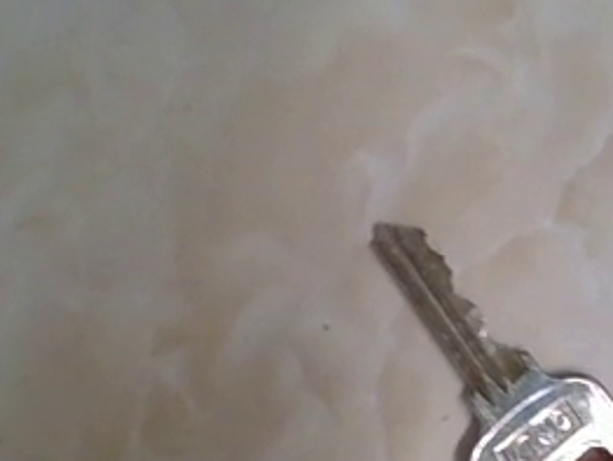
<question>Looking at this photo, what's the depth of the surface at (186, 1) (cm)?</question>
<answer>Roughly 14.0 cm.</answer>
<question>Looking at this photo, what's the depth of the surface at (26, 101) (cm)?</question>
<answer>Roughly 13.7 cm.</answer>
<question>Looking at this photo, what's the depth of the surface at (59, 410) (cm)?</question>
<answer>Roughly 13.3 cm.</answer>
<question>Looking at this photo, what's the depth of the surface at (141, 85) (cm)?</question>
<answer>Roughly 13.8 cm.</answer>
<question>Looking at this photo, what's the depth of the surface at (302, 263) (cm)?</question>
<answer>Roughly 13.7 cm.</answer>
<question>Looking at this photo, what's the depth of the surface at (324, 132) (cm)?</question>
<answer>Roughly 13.9 cm.</answer>
